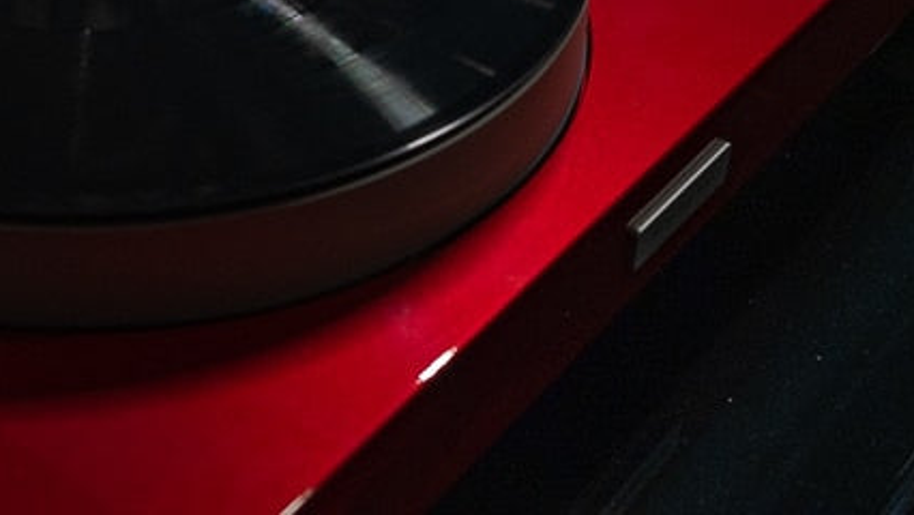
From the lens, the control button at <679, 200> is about 846 millimetres away.
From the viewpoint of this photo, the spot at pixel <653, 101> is 853 millimetres away.
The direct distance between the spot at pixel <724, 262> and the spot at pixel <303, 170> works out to 213 millimetres.
